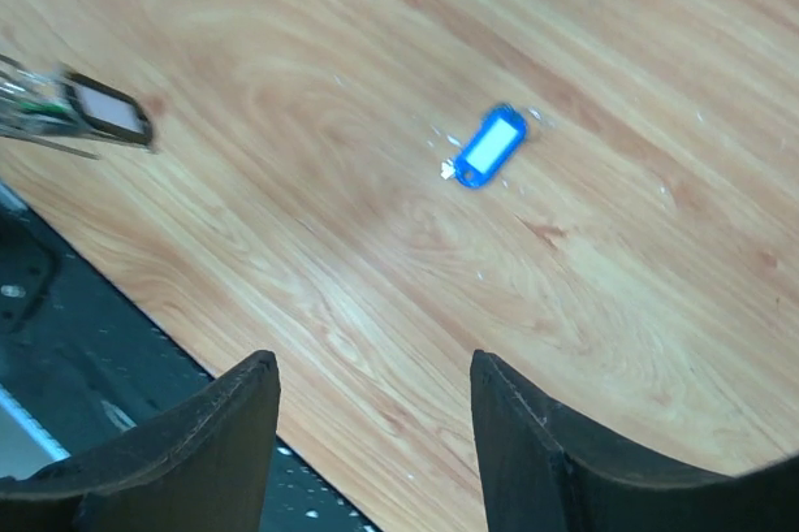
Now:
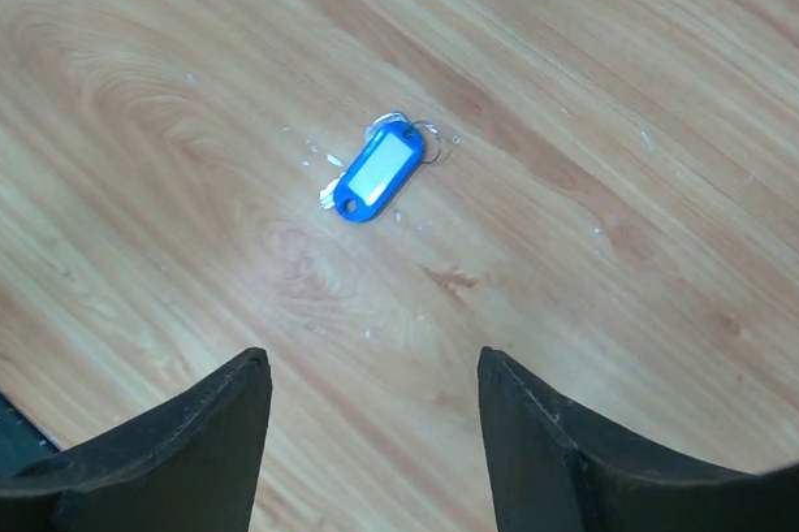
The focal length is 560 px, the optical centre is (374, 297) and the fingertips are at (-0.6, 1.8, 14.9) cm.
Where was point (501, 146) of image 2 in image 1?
[586, 127]
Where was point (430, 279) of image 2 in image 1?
[530, 230]
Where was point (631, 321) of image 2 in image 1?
[691, 259]
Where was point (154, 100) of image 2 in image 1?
[307, 97]
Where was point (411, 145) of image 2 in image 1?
[516, 127]
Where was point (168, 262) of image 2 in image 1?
[314, 223]
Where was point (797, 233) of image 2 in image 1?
out of view
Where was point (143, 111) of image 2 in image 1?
[298, 105]
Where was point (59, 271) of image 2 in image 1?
[222, 233]
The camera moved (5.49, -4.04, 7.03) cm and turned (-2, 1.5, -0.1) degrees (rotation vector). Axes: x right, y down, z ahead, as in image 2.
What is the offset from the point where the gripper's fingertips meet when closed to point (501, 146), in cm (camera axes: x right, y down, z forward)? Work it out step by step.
Same point in image 1: (586, 127)
Lens distortion: small
With the camera's turn undone = (586, 127) rotated by (2, -1.5, 0.1) degrees = (572, 108)
Parallax in x = 572 - 501 = 71 px
Pixels from centre = 572 - 374 = 198 px
Depth = (focal length * move right - pixels from centre * move ahead) / parallax = (560 * 5.49 - 198 * 7.03) / 71 = (3074.4 - 1391.94) / 71 = 1682.46 / 71 = 23.7 cm
Right of the camera = (x - centre x) * depth / focal length = (501 - 374) * 23.7 / 560 = 5.4 cm
Down from the camera = (y - centre y) * depth / focal length = (146 - 297) * 23.7 / 560 = -6.4 cm
From the fingertips = (right, down, depth) - fingertips = (5.4, -6.4, 23.7) - (-0.6, 1.8, 14.9) = (6.0, -8.2, 8.8) cm
Between the fingers? no
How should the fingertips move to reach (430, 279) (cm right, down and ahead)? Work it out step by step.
Same point in image 1: (530, 230)
Lens distortion: small
With the camera's turn undone = (530, 230) rotated by (2, -1.5, 0.1) degrees = (515, 211)
Parallax in x = 515 - 430 = 85 px
Pixels from centre = 515 - 374 = 141 px
Depth = (focal length * move right - pixels from centre * move ahead) / parallax = (560 * 5.49 - 141 * 7.03) / 85 = (3074.4 - 991.23) / 85 = 2083.17 / 85 = 24.5 cm
Right of the camera = (x - centre x) * depth / focal length = (430 - 374) * 24.5 / 560 = 2.5 cm
Down from the camera = (y - centre y) * depth / focal length = (279 - 297) * 24.5 / 560 = -0.8 cm
From the fingertips = (right, down, depth) - fingertips = (2.5, -0.8, 24.5) - (-0.6, 1.8, 14.9) = (3.1, -2.6, 9.6) cm
Between the fingers? no
